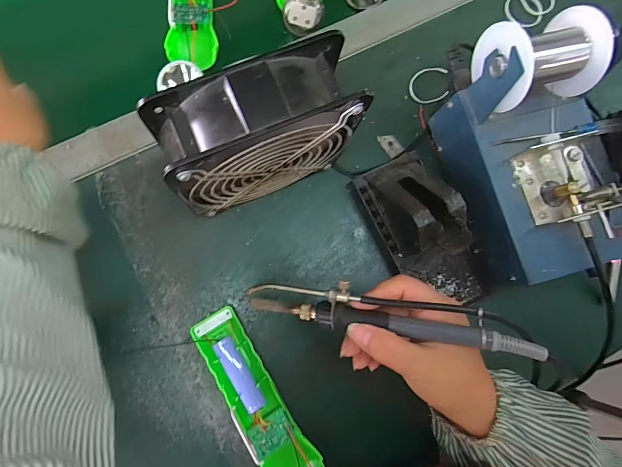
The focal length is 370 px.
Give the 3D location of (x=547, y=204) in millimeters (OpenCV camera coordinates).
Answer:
(198, -25, 329)

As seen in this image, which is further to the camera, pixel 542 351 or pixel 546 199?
pixel 546 199

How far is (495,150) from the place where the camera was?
0.33 m

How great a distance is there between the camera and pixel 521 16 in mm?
432

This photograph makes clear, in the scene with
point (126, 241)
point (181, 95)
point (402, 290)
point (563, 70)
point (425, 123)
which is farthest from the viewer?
point (425, 123)

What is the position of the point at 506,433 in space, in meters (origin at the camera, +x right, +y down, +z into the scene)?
(0.133, 0.137, 0.271)

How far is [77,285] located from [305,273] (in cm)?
19.8

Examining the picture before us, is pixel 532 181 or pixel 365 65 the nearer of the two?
pixel 532 181

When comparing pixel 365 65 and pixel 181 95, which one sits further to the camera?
pixel 365 65

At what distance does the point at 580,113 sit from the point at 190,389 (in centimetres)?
43.1

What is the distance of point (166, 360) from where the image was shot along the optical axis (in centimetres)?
33.9

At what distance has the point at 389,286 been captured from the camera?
272mm

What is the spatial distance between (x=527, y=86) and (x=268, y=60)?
0.19 metres

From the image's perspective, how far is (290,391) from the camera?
1.161ft

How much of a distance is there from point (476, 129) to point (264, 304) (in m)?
0.24

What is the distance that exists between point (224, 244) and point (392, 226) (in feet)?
0.54

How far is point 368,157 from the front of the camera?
1.283 ft

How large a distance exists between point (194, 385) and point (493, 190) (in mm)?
317

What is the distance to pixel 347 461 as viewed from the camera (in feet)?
1.12

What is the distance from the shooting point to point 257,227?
0.37m

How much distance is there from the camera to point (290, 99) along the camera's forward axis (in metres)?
0.23

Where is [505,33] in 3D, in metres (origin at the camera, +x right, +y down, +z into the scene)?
(0.143, -0.149, 0.282)

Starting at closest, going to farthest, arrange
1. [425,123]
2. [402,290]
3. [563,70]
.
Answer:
[402,290], [563,70], [425,123]
